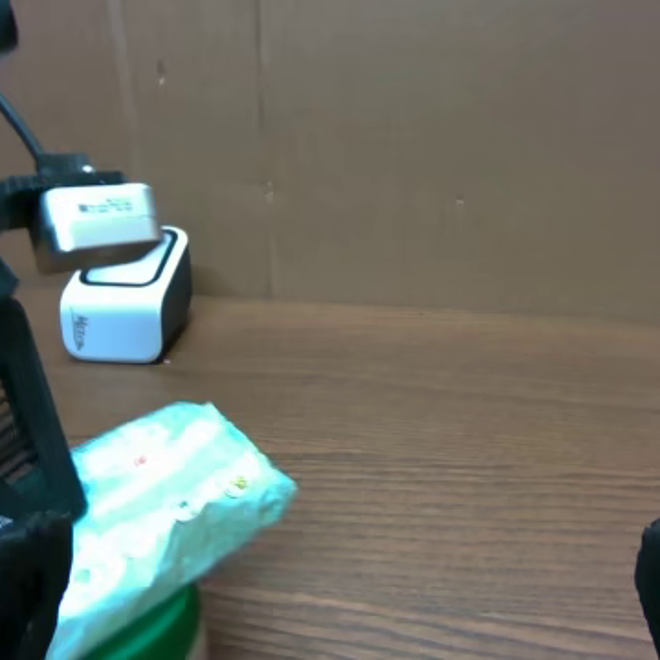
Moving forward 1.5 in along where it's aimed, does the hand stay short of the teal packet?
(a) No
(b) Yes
(b) Yes
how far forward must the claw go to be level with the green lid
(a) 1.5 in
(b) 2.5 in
(b) 2.5 in
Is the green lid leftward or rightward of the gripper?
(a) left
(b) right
(a) left
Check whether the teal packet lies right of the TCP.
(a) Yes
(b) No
(b) No
